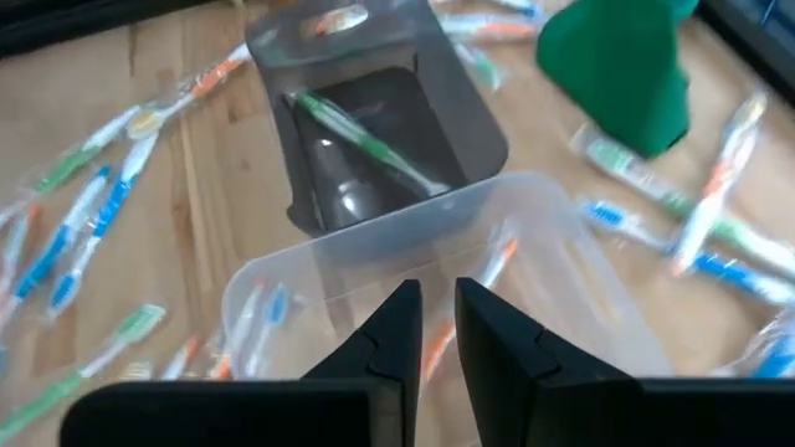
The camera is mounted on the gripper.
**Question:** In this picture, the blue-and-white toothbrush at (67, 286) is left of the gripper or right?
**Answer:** left

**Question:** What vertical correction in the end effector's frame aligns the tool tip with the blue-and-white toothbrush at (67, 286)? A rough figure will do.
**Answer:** 9cm down

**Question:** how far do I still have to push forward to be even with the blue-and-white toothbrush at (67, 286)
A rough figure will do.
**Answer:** 17cm

